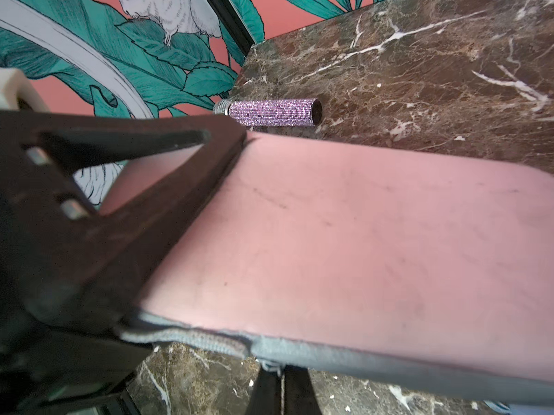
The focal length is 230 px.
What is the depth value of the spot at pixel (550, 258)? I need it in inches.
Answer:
2.7
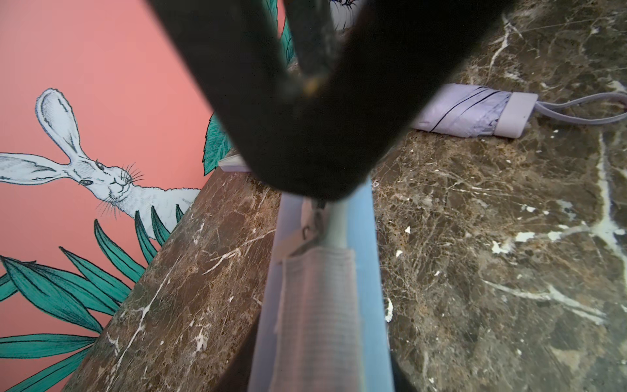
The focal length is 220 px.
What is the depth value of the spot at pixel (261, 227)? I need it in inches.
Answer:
14.6
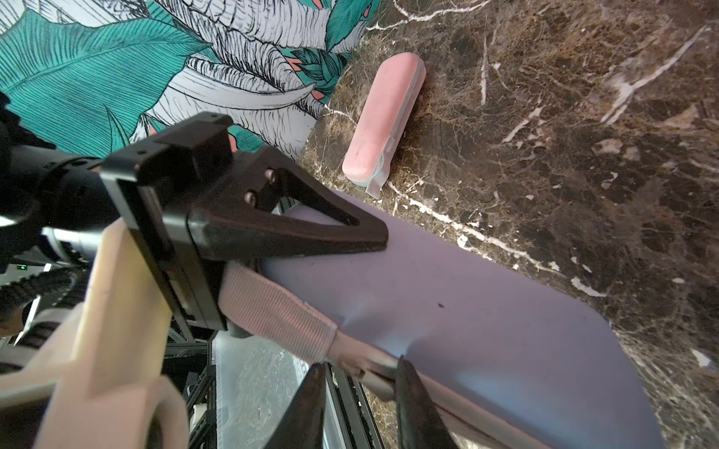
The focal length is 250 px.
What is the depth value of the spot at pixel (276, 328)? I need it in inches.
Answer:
4.1
